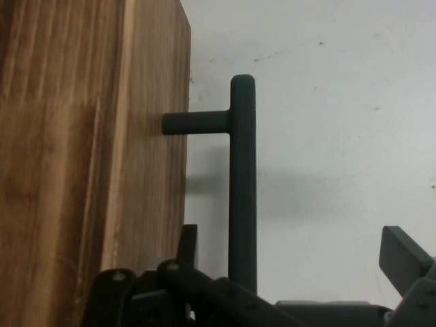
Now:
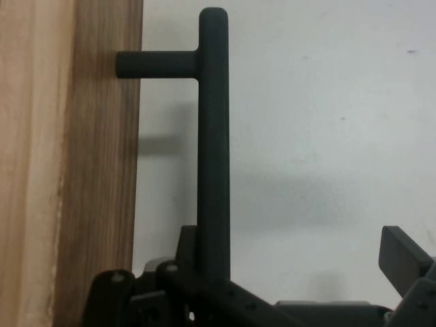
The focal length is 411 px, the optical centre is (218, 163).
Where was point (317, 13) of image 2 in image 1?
out of view
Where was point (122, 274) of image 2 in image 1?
on the gripper
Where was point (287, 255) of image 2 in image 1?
out of view
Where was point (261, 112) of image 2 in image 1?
out of view
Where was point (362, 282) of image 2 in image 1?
out of view
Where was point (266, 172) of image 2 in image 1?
out of view
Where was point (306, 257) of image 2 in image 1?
out of view
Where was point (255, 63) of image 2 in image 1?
out of view
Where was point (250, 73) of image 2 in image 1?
out of view
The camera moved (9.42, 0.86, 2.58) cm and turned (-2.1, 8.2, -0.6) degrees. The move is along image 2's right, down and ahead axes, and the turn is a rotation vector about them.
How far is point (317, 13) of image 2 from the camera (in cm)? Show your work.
In image 1: out of view, so can't triangulate
Depth by eye ≈ 28.0 cm
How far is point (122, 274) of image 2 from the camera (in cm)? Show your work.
In image 1: it moves with the camera, so can't triangulate
Depth by eye ≈ 12.1 cm
